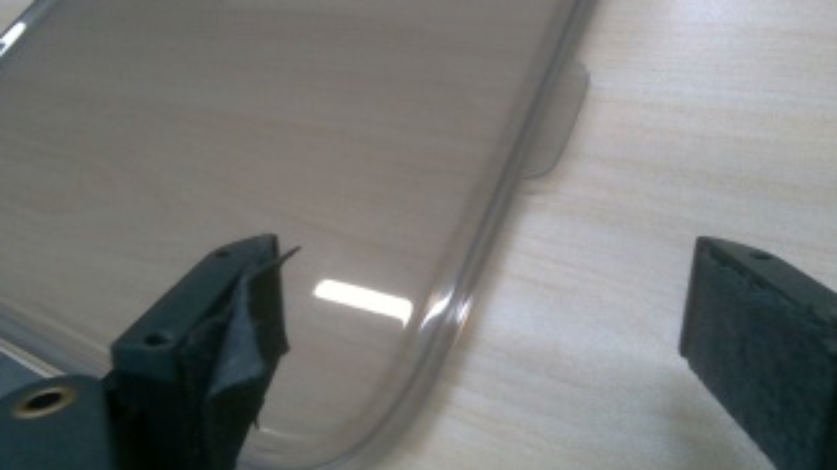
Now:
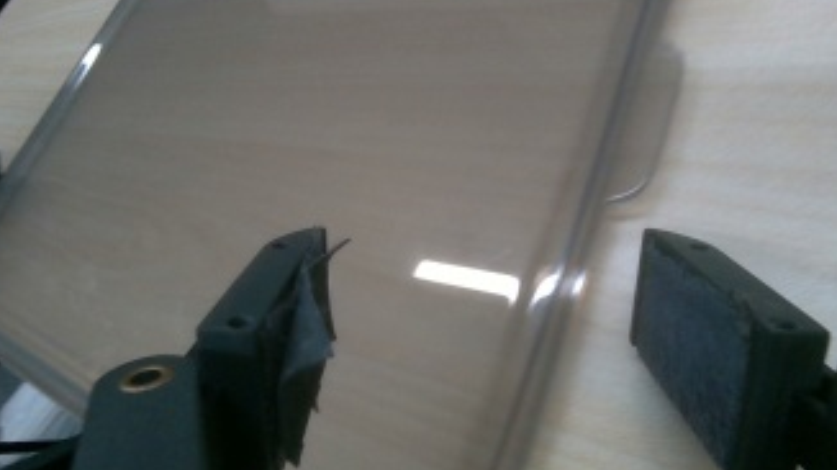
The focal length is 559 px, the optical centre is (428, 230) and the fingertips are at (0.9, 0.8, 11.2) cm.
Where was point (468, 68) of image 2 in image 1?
[410, 66]
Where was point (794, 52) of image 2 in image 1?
[670, 83]
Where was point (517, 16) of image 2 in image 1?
[458, 29]
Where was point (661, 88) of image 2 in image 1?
[570, 97]
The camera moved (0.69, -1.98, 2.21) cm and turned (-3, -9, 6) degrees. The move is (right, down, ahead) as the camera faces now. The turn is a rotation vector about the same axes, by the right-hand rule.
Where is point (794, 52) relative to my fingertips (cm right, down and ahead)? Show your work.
In image 1: (670, 83)
Lens distortion: small
With the camera's turn undone = (670, 83) rotated by (3, 9, -6) degrees = (767, 5)
Disparity in y = 5 - 52 = -47 px
Pixels from centre = 5 - 230 = -225 px
Depth = (focal length * move down - pixels from centre * move ahead) / disparity = (559 * (-1.98) - (-225) * 2.21) / (-47) = (-1106.82 - (-497.25)) / (-47) = -609.57 / (-47) = 13.0 cm
Right of the camera = (x - centre x) * depth / focal length = (794 - 428) * 13.0 / 559 = 8.5 cm
Down from the camera = (y - centre y) * depth / focal length = (52 - 230) * 13.0 / 559 = -4.1 cm
Offset = (right, down, depth) - fingertips = (8.5, -4.1, 13.0) - (0.9, 0.8, 11.2) = (7.6, -4.9, 1.8) cm
Between the fingers? no
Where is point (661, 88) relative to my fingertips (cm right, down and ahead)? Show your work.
In image 1: (570, 97)
Lens distortion: small
With the camera's turn undone = (570, 97) rotated by (3, 9, -6) degrees = (653, 38)
Disparity in y = 38 - 88 = -50 px
Pixels from centre = 38 - 230 = -192 px
Depth = (focal length * move down - pixels from centre * move ahead) / disparity = (559 * (-1.98) - (-192) * 2.21) / (-50) = (-1106.82 - (-424.32)) / (-50) = -682.5 / (-50) = 13.7 cm
Right of the camera = (x - centre x) * depth / focal length = (661 - 428) * 13.7 / 559 = 5.7 cm
Down from the camera = (y - centre y) * depth / focal length = (88 - 230) * 13.7 / 559 = -3.5 cm
Offset = (right, down, depth) - fingertips = (5.7, -3.5, 13.7) - (0.9, 0.8, 11.2) = (4.8, -4.3, 2.5) cm
Between the fingers? no
